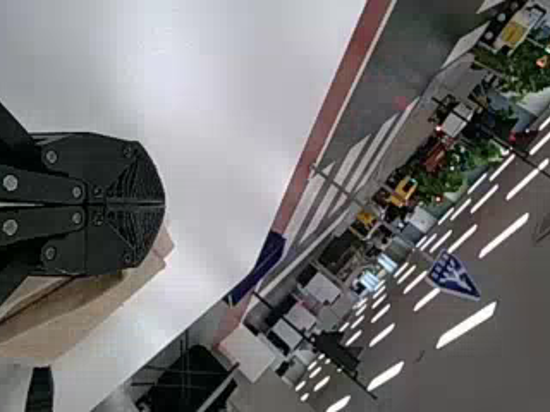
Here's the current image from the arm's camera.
Is the spot at [349, 57] nearer the camera than the spot at [368, 232], or is it the reverse?

spot at [349, 57]

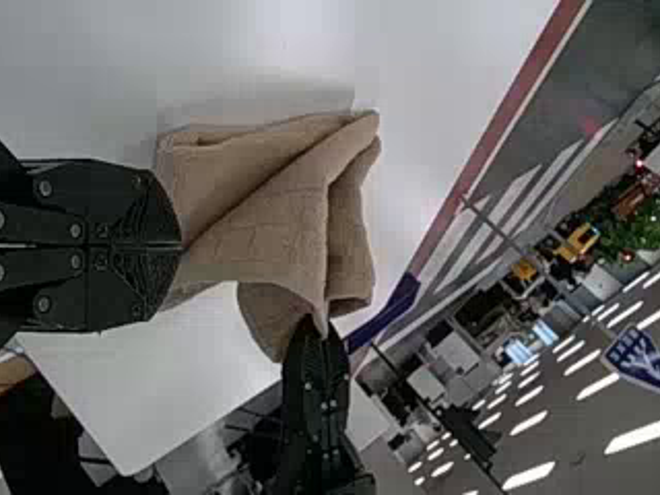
Is the towel located at [273, 227] nearer the camera than the spot at [97, 421], or is it the reverse?

towel located at [273, 227]

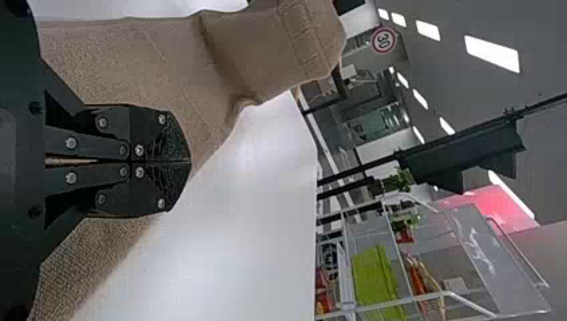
Is the towel located at [219, 60] nearer the camera than the spot at [443, 250], or is it the reverse?

towel located at [219, 60]

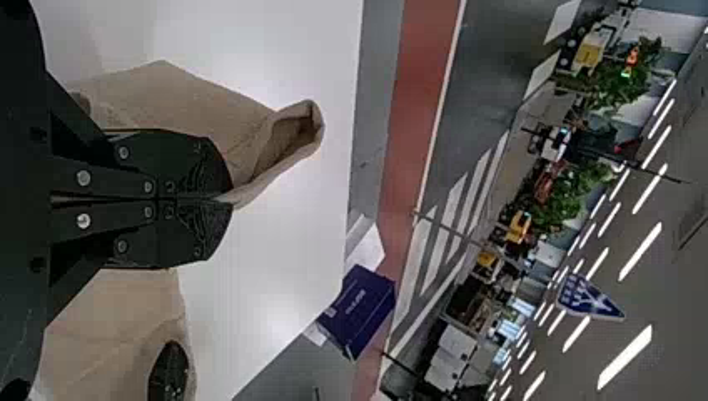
Is the spot at [242, 376] nearer the camera than the spot at [171, 341], or is it the reverse?

spot at [171, 341]

